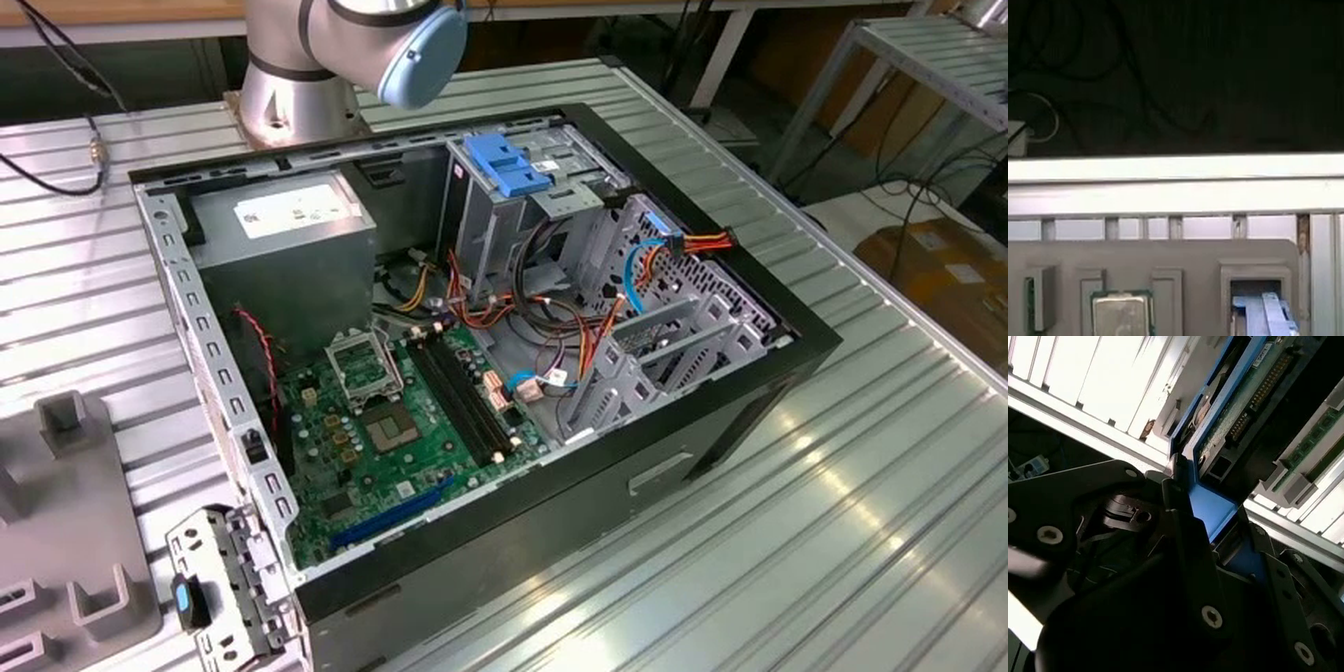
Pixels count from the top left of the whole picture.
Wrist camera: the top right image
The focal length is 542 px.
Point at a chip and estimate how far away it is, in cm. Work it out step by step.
Pixel: (1120, 321)
Endpoints: (1093, 322), (1150, 322)
Size in pixels = 1150 − 1093 = 57 px
Real size ≈ 3.4 cm
Depth = focal length × real size / size in pixels = 542 × 3.4 / 57 = 32.3 cm
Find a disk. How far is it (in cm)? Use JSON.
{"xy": [1269, 325], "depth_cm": 19.3}
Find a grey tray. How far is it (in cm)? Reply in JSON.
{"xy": [1192, 263], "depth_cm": 33.0}
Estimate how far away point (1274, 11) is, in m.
1.160
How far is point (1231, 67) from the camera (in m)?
1.161
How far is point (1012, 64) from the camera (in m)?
1.164
